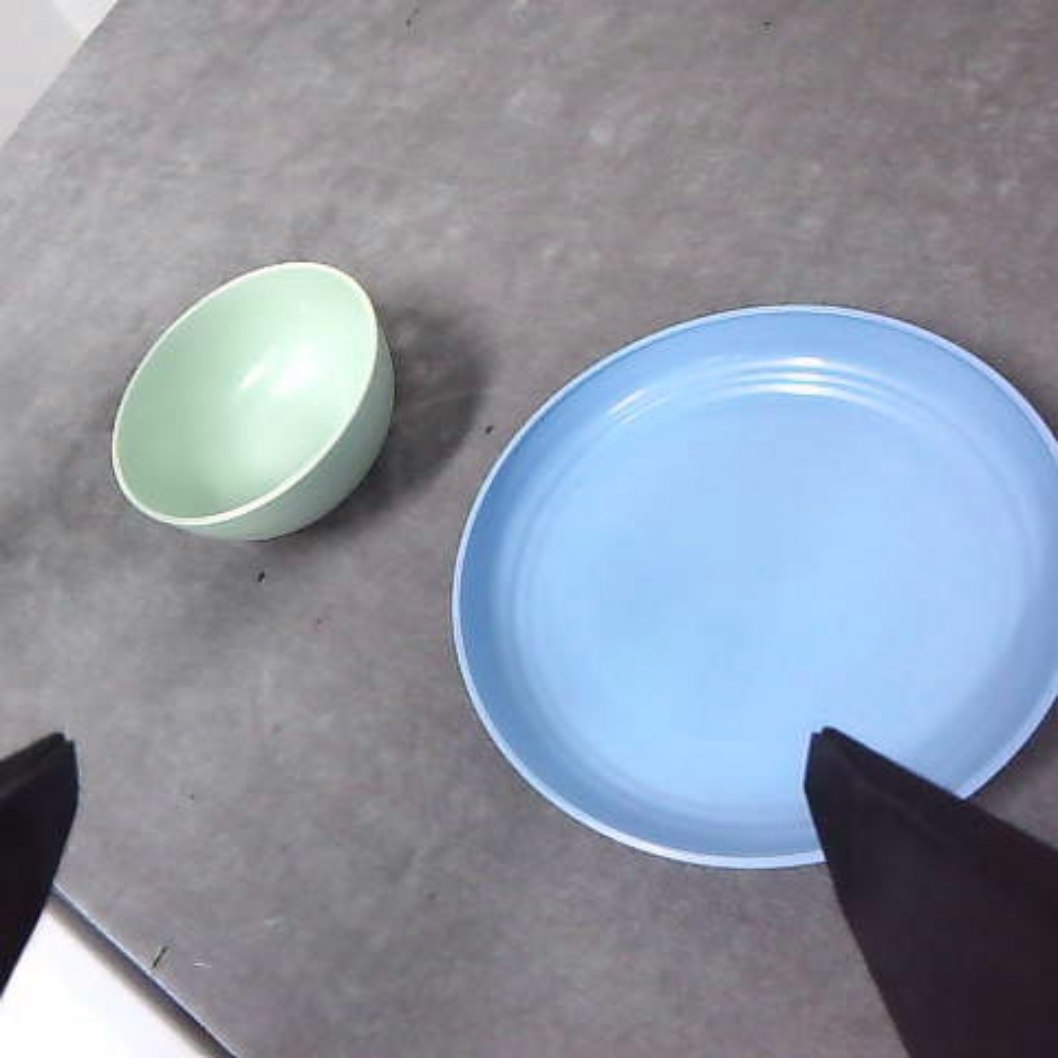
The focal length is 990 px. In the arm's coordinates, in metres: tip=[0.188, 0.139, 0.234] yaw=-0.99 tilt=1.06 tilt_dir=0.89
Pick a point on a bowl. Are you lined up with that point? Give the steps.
Bowl: pixel (258, 397)
Going straight down, the gripper lands at: (795, 1024)
Gap right in the picture ≈ -0.197 m
Gap up in the picture ≈ 0.286 m
Picture right, in the arm's axes = (cos(yaw), sin(yaw)) = (cos(-0.99), sin(-0.99)) = (0.549, -0.836)
Picture up, in the arm's axes = (-sin(yaw), cos(yaw)) = (0.836, 0.549)
Move = gap right * picture right + gap up * picture up = -0.197 * (0.549, -0.836) + 0.286 * (0.836, 0.549) = (0.131, 0.322) m
New position = tip + move = (0.188, 0.139) + (0.131, 0.322) = (0.319, 0.461) m
Distance to move = sqrt(0.131^2 + 0.322^2) = 0.348 m
Lined up (within 0.02 m)? 0.348 >= 0.02, so no
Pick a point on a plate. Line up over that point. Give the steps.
Plate: pixel (774, 578)
Going straight down, the gripper lands at: (795, 1024)
Gap right in the picture ≈ 0.021 m (measured in the arm's xy plane; from this camera angle, the point appears left of the landing spot)
Gap up in the picture ≈ 0.134 m
Picture right, in the arm's axes = (cos(yaw), sin(yaw)) = (cos(-0.99), sin(-0.99)) = (0.549, -0.836)
Picture up, in the arm's axes = (-sin(yaw), cos(yaw)) = (0.836, 0.549)
Move = gap right * picture right + gap up * picture up = 0.021 * (0.549, -0.836) + 0.134 * (0.836, 0.549) = (0.124, 0.056) m
New position = tip + move = (0.188, 0.139) + (0.124, 0.056) = (0.312, 0.195) m
Distance to move = sqrt(0.124^2 + 0.056^2) = 0.136 m
Lined up to begin with (within 0.02 m)? 0.136 >= 0.02, so no
